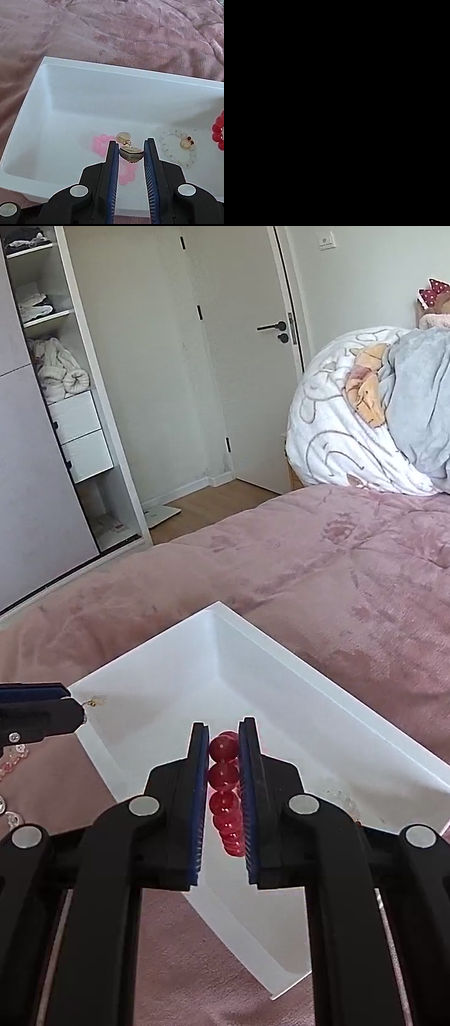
Distance from the small gold shell earring at column 129, row 154 to the white bin at column 87, row 82? Tell me briefly.
About 199 mm.
does the white bin at column 87, row 82 exceed 600 mm in distance from the camera
Write 1 for yes and 0 for no.
0
Pick the farther one: the small gold shell earring at column 129, row 154 or the spot at pixel column 68, row 95. Tell me briefly.
My answer is the spot at pixel column 68, row 95.
Check: the spot at pixel column 12, row 23 nearer than 220 mm to camera? Write 1 for yes and 0 for no.
0
